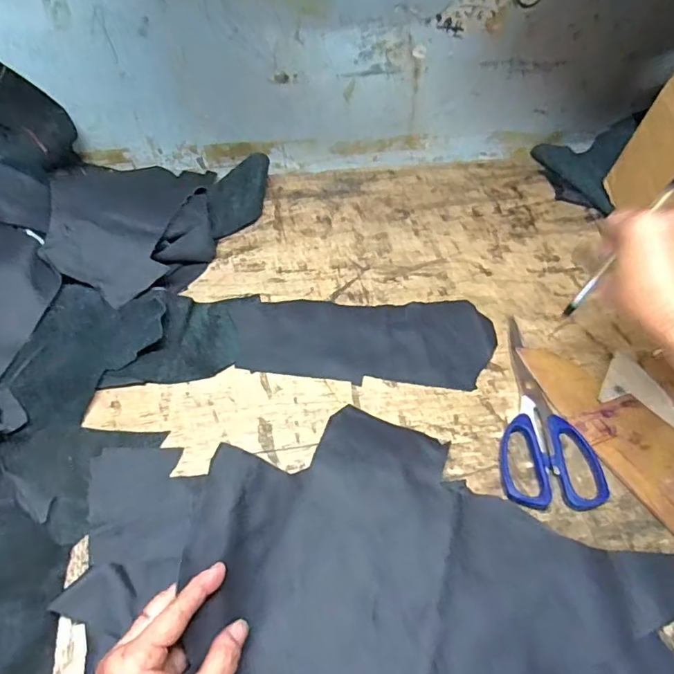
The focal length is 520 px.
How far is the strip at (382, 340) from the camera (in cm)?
48.9
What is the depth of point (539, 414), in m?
0.46
